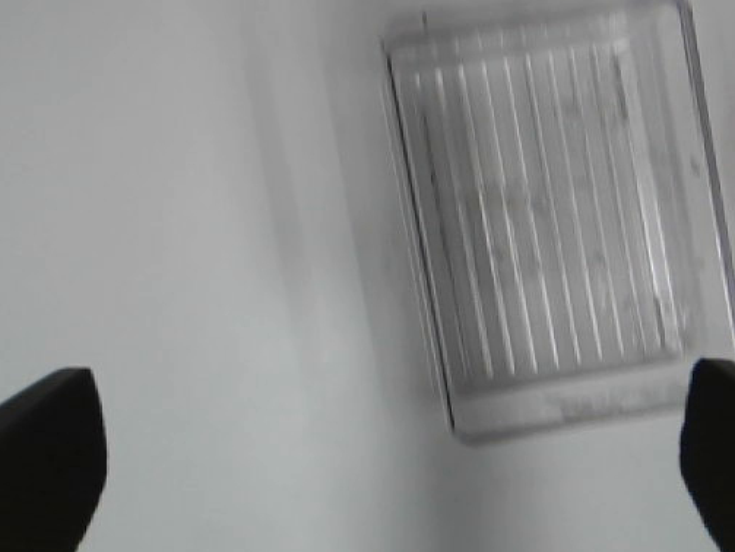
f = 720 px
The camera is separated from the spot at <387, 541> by 36.9 centimetres.
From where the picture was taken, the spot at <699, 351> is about 36.3 centimetres away.
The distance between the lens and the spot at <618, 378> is 36.4 centimetres.
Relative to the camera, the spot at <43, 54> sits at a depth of 34.3 centimetres.
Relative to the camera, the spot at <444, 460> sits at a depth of 36.6 centimetres.
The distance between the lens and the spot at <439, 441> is 36.5 centimetres.
